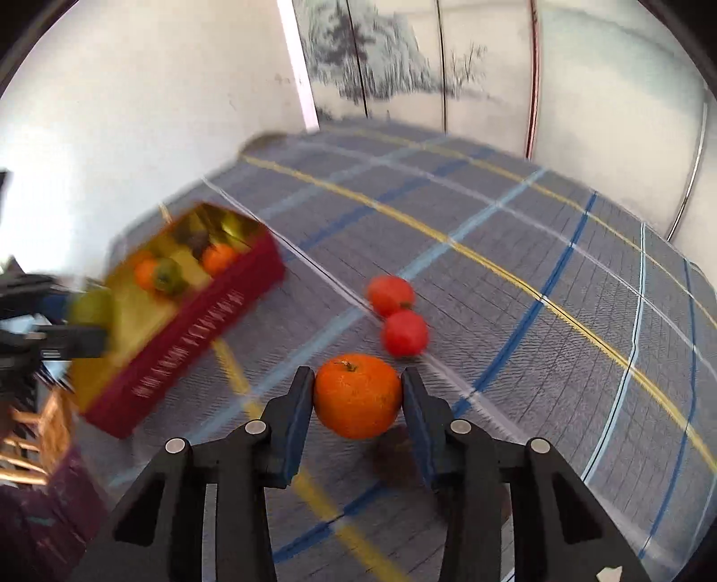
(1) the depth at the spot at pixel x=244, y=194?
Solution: 0.393 m
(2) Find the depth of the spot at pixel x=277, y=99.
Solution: 1.388 m
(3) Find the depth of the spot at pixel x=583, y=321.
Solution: 0.171 m
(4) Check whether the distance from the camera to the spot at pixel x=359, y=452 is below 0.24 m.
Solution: Yes
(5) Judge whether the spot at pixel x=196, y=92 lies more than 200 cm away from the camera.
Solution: No
